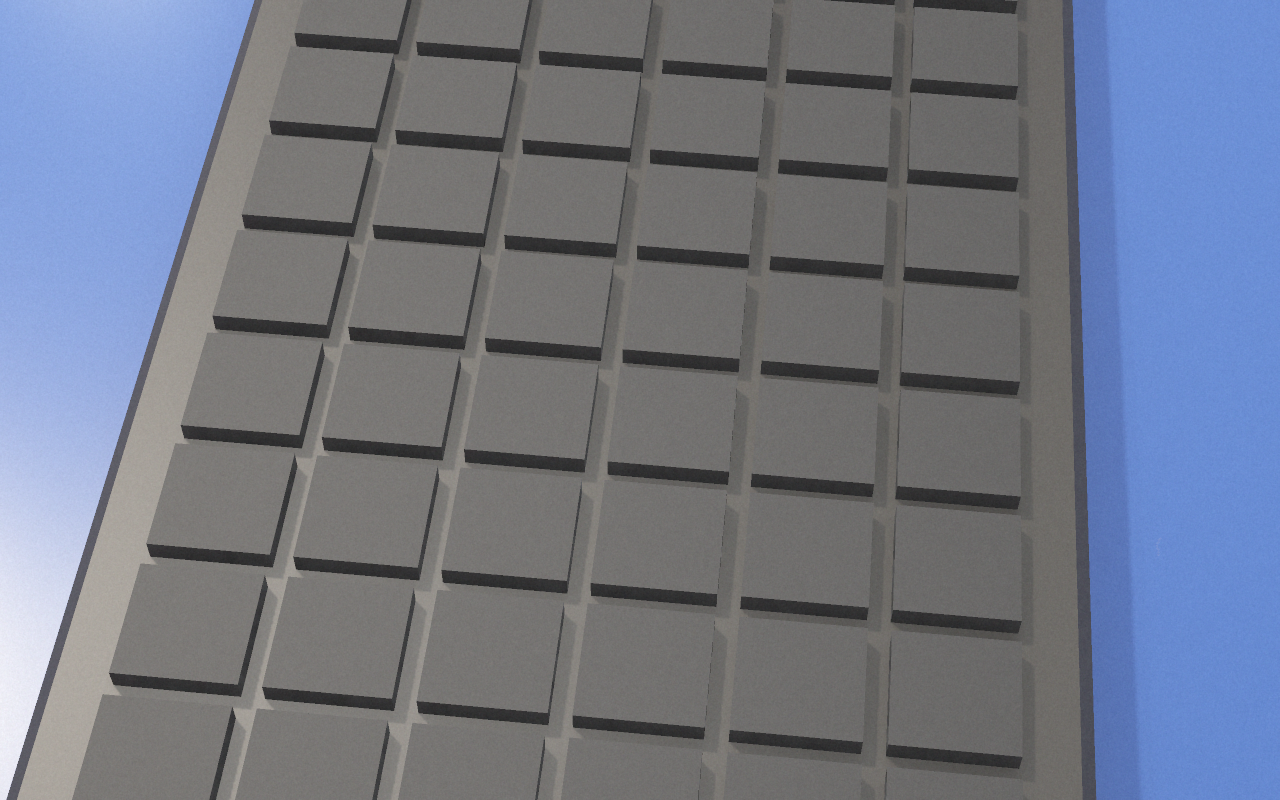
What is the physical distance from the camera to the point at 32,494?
0.985 ft

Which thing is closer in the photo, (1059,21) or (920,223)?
(920,223)

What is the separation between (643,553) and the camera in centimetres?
27.4

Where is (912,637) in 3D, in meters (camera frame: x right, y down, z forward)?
(0.034, 0.029, 0.267)

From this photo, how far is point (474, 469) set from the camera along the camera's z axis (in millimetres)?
282

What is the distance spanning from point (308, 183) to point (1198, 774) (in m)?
0.148

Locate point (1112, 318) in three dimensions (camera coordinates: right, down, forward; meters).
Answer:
(0.070, -0.012, 0.320)

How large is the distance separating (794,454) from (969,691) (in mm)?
41

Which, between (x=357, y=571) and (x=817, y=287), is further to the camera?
(x=817, y=287)

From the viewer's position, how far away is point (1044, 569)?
0.277m

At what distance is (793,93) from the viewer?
1.066 ft

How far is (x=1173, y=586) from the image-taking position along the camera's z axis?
0.292 m

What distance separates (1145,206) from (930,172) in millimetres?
40

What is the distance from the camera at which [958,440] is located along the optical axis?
28.5cm

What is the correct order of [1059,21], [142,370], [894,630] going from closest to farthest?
[894,630]
[142,370]
[1059,21]

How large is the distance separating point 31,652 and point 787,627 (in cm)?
10.0

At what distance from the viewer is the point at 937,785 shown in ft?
0.835

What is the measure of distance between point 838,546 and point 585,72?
92 mm

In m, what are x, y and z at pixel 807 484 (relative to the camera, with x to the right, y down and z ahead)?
(0.022, 0.011, 0.283)

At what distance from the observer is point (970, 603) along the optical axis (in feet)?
0.885

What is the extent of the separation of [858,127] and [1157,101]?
5.9 cm

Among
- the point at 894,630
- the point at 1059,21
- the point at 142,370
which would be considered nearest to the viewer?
the point at 894,630
